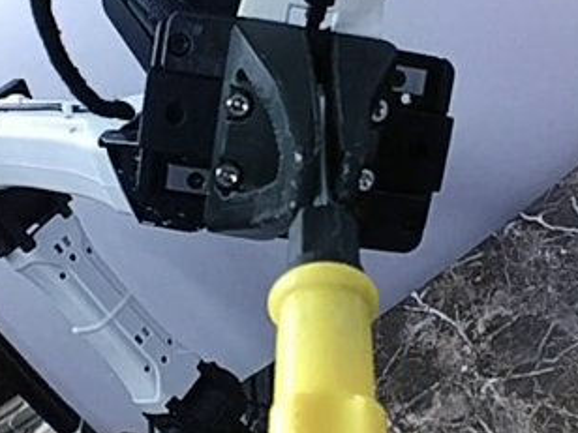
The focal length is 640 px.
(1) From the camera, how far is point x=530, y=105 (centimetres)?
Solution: about 76.6 cm
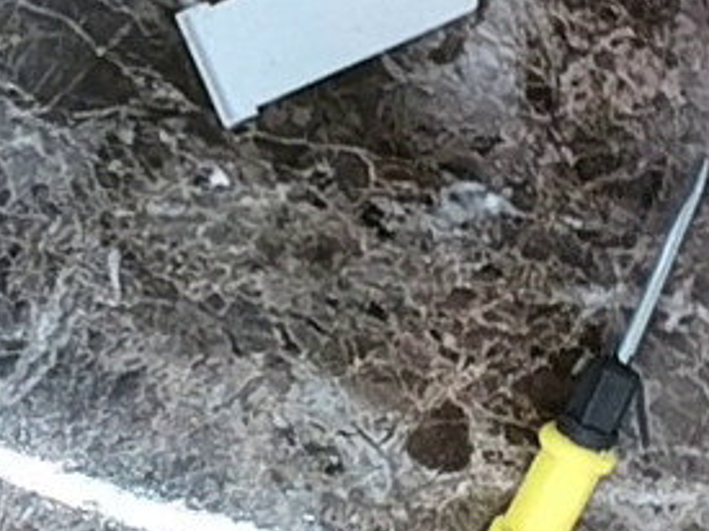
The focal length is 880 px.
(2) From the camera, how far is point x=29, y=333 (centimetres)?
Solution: about 19.4 cm
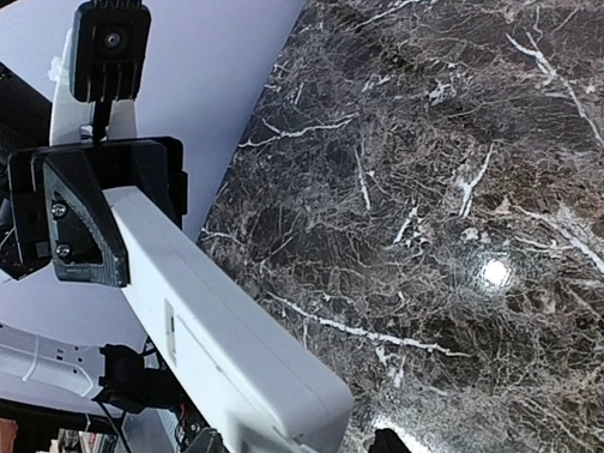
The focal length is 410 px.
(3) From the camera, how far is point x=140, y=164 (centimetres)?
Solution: about 18.9 cm
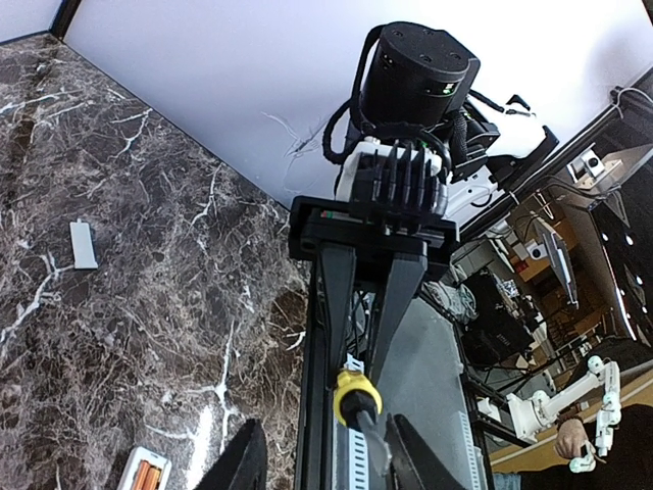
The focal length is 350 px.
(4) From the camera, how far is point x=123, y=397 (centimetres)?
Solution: about 27.2 cm
